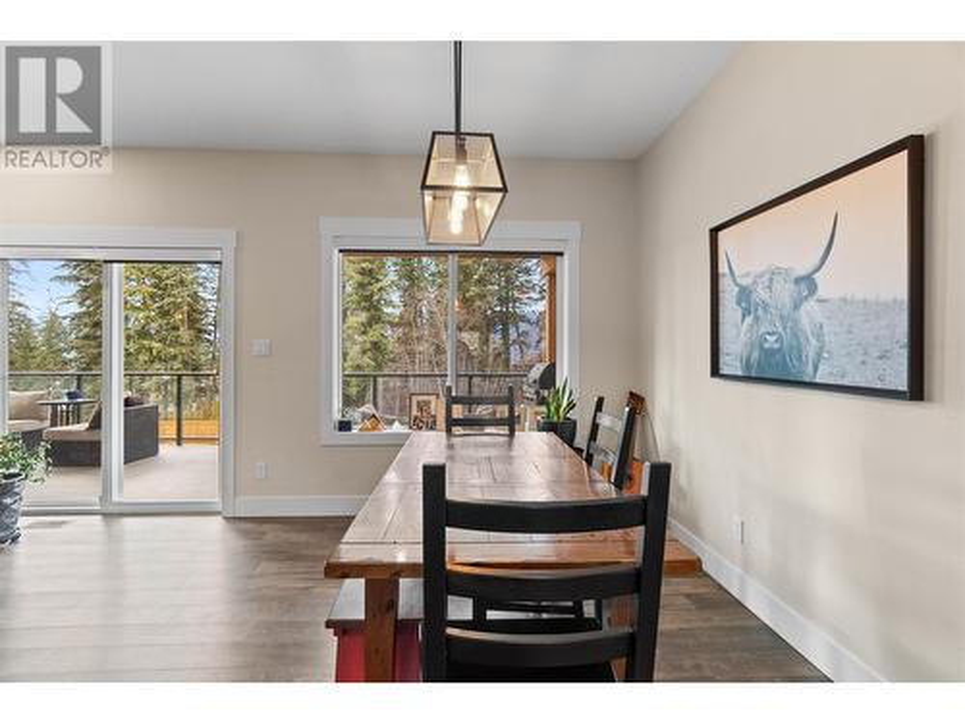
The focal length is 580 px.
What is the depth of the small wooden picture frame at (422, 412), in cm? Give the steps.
Endpoints: (424, 393), (424, 430)
True size ~ 28.8 cm
Size in pixels = 430 - 393 = 37 px
Depth = focal length * true size / size in pixels = 580 * 28.8 / 37 = 451.5 cm
